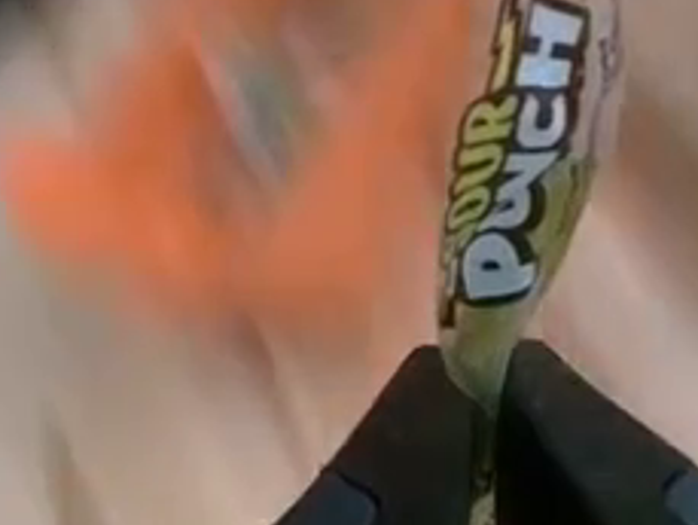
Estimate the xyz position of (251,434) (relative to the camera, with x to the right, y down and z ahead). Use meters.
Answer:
(-0.035, 0.063, 0.371)

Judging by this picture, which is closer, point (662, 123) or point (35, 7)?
point (662, 123)

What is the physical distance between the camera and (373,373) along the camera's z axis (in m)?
0.352

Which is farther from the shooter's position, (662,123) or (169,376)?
(169,376)

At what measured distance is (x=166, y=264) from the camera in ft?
1.375

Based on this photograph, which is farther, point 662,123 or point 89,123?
point 89,123

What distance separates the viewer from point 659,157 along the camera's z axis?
31.8 centimetres

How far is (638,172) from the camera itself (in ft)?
1.053

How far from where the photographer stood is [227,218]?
0.405m

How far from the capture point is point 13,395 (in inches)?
17.44

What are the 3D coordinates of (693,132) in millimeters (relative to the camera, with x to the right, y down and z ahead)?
(112, -42, 315)

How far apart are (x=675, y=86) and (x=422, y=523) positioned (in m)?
0.286

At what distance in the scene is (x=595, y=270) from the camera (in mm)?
319

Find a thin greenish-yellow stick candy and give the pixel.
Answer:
[522,123]

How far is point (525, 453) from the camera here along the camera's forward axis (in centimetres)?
8.2

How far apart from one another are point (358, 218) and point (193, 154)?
3.65 inches

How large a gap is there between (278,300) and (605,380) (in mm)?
132

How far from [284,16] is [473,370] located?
350 mm

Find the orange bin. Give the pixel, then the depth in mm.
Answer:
(266, 93), 418 mm
